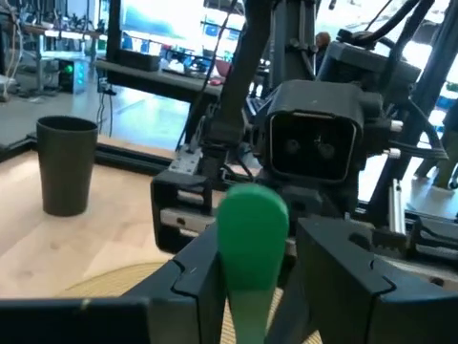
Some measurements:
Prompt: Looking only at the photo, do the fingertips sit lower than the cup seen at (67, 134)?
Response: Yes.

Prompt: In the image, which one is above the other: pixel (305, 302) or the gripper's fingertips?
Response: The gripper's fingertips.

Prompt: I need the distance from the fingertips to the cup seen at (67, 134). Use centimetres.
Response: About 36 cm.

